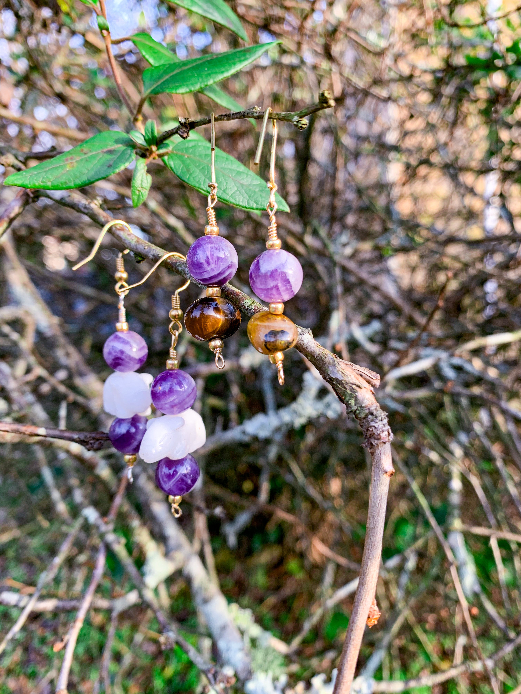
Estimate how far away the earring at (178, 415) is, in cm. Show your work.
Edges: (189, 279), (156, 481)
Physical size: about 4.3 cm
Apparent size = sqrt((189 - 156)^2 + (481 - 279)^2) = 205 px
Focal length: about 490 px
Depth = focal length * physical size / apparent size = 490 * 4.3 / 205 = 10.3 cm
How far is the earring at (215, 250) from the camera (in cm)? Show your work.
Edges: (212, 112), (212, 350)
Physical size: about 4.4 cm
Apparent size = 350 - 112 = 238 px
Depth = focal length * physical size / apparent size = 490 * 4.4 / 238 = 9.1 cm
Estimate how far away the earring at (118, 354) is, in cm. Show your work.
Edges: (98, 238), (130, 479)
Physical size: about 5.4 cm
Apparent size = sqrt((130 - 98)^2 + (479 - 238)^2) = 243 px
Depth = focal length * physical size / apparent size = 490 * 5.4 / 243 = 10.9 cm
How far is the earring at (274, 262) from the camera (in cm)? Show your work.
Edges: (267, 108), (281, 384)
Physical size: about 4.9 cm
Apparent size = sqrt((281 - 267)^2 + (384 - 108)^2) = 276 px
Depth = focal length * physical size / apparent size = 490 * 4.9 / 276 = 8.7 cm
